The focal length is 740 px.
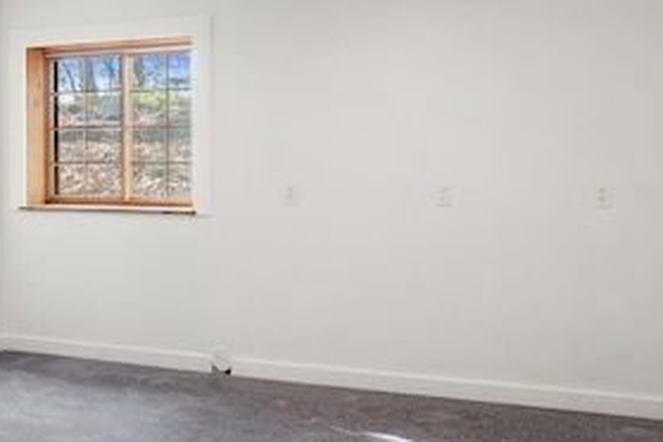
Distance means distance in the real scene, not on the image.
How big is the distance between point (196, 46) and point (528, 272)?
2.16 m

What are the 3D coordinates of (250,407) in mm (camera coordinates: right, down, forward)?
(-411, 905, 3697)

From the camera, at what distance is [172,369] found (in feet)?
14.2

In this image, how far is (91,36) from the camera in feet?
14.1

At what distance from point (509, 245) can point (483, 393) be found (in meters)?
0.75

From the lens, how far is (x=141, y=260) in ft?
14.3

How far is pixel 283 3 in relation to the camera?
4.06 meters

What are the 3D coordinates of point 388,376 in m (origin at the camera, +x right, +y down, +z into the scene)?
(0.27, 0.80, 4.07)

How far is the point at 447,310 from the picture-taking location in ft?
13.1

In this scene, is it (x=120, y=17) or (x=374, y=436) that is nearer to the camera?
(x=374, y=436)

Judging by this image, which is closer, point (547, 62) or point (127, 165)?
point (547, 62)

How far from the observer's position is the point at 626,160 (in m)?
3.78

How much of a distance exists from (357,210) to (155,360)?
4.93 feet

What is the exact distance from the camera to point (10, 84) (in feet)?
14.6

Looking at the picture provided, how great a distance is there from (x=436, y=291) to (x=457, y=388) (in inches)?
19.6

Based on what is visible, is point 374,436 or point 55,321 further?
point 55,321

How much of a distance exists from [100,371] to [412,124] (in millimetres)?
2224

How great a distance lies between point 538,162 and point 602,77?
50 cm

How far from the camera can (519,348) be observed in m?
3.94

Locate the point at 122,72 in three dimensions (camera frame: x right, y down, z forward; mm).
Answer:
(-1319, -936, 4484)

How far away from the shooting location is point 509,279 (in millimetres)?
3919
